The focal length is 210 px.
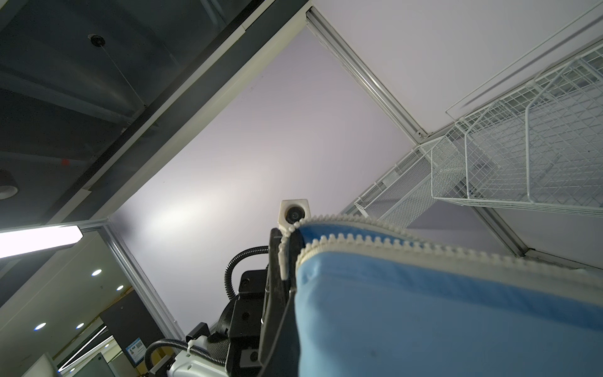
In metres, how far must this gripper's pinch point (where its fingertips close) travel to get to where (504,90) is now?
0.460

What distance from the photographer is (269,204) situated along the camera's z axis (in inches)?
28.45

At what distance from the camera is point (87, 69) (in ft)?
6.339

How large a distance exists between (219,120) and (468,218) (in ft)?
2.880

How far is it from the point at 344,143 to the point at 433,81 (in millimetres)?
288

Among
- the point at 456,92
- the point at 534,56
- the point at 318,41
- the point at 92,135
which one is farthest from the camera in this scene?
the point at 92,135

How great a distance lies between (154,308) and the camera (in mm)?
730

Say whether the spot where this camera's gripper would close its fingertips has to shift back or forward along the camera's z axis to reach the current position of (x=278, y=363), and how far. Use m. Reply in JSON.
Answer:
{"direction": "back", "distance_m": 0.031}

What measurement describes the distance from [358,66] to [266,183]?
468mm

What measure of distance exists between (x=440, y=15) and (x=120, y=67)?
287.9 cm

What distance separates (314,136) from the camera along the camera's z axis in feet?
2.350

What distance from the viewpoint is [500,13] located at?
29.5cm

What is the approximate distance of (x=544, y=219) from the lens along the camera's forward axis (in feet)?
1.597

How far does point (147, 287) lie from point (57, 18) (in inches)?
89.70

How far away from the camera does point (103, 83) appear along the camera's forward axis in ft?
6.739

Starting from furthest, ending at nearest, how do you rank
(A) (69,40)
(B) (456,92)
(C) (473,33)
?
(A) (69,40) > (B) (456,92) > (C) (473,33)

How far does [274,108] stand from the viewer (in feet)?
2.425

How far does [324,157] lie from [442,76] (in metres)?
0.368

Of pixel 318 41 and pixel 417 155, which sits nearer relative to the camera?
pixel 417 155

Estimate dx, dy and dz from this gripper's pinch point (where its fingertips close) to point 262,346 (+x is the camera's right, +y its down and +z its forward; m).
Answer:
(-0.022, 0.032, 0.018)

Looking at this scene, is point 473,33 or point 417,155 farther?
point 417,155

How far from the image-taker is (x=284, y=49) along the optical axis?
0.746 metres

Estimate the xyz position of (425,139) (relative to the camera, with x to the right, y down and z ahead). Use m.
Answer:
(0.355, -0.117, 0.622)

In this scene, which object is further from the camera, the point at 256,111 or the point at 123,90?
the point at 123,90

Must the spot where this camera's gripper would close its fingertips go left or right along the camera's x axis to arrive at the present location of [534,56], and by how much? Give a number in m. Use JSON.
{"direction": "right", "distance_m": 0.315}

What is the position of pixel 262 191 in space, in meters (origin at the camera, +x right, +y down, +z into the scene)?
(-0.145, 0.030, 0.729)

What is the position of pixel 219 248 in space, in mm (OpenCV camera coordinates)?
(-298, 217, 737)
